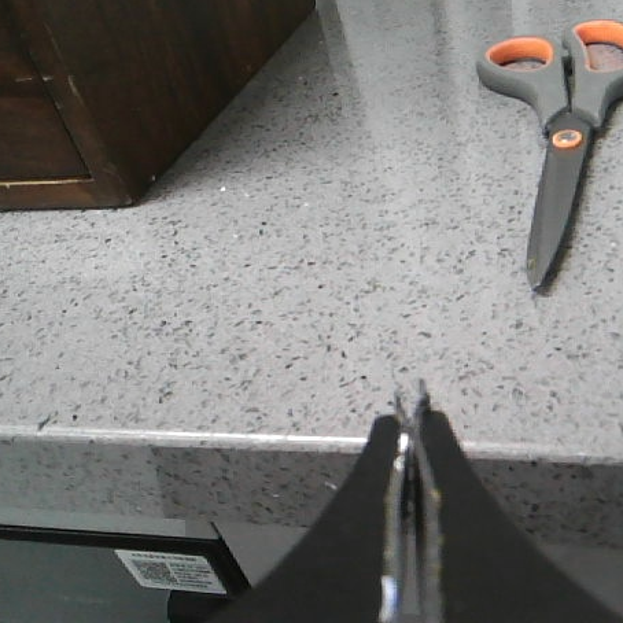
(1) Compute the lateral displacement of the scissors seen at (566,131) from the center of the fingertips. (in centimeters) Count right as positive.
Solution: 6.3
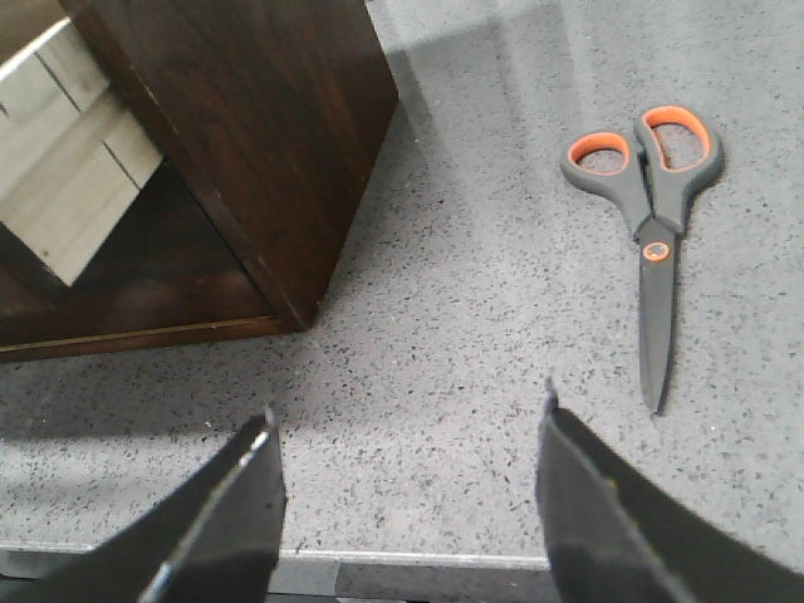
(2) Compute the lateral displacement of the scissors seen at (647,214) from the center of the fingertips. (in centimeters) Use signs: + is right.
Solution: 11.7
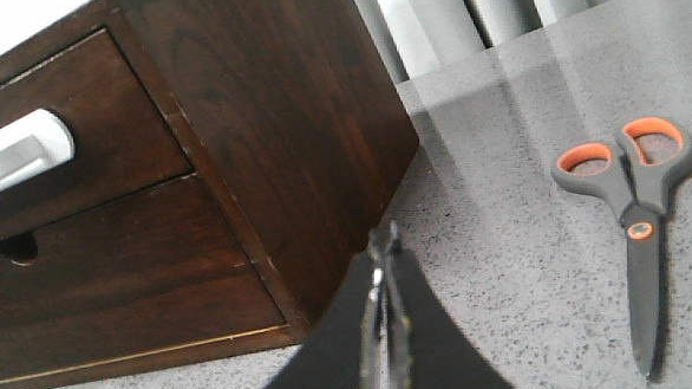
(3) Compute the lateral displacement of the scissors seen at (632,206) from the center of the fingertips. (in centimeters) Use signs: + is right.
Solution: 12.7
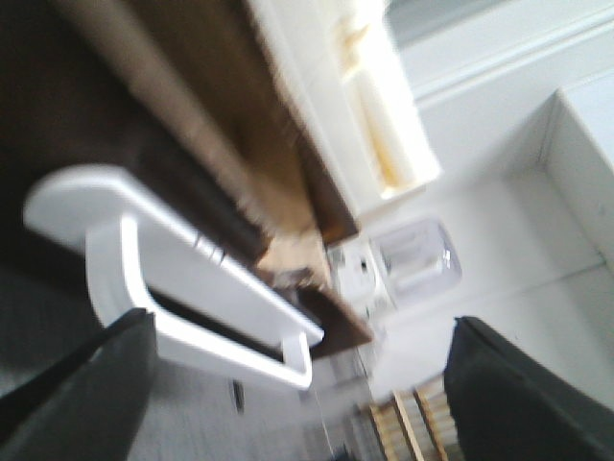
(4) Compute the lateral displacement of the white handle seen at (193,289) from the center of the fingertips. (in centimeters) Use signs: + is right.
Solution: -4.6
